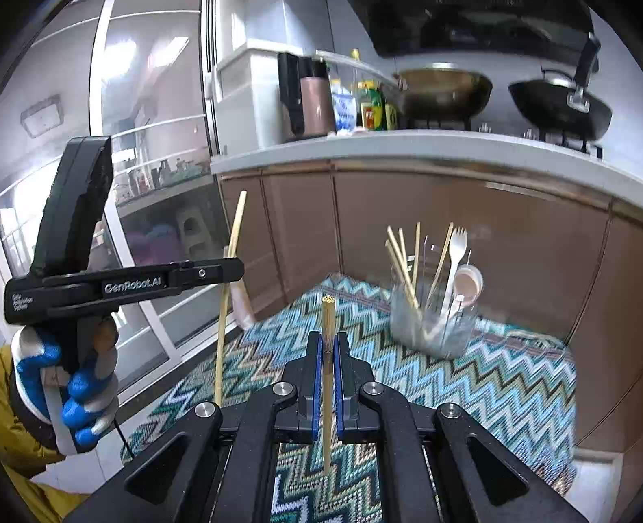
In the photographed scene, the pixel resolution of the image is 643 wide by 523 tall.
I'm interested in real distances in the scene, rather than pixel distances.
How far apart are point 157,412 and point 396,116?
110.4 cm

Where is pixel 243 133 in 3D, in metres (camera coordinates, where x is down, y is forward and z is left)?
(-0.386, 0.657, 0.235)

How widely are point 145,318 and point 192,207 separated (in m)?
0.539

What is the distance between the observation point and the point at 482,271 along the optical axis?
39.2cm

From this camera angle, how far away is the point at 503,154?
0.282 meters

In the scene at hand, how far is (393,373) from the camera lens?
346 millimetres

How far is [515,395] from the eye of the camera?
0.247 meters

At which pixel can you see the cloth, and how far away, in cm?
(485, 387), 27.8 cm

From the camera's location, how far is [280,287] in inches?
33.46

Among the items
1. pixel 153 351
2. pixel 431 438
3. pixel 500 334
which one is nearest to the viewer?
pixel 431 438

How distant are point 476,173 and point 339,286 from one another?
0.386 meters

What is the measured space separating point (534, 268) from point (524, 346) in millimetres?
140

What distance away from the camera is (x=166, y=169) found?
2.875 ft

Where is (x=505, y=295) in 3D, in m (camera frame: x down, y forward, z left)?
(0.059, 0.373, -0.344)

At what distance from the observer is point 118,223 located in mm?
705

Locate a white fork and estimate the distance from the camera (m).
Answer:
(458, 249), 0.341 m

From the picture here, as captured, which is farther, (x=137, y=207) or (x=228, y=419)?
(x=137, y=207)

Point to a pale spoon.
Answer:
[468, 281]

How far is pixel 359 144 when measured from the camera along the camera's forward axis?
17.46 inches

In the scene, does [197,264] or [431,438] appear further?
[197,264]
